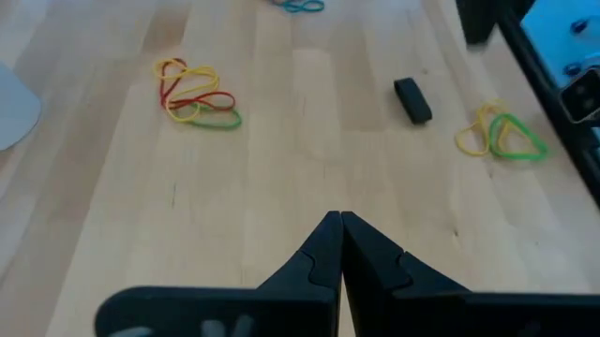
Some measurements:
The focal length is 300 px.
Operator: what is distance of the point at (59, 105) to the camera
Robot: roughly 32.8 cm
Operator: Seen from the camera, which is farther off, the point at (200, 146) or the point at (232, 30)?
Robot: the point at (232, 30)
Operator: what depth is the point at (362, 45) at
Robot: roughly 38.5 cm
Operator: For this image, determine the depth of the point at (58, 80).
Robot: roughly 34.6 cm
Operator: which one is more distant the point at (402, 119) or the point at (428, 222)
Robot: the point at (402, 119)
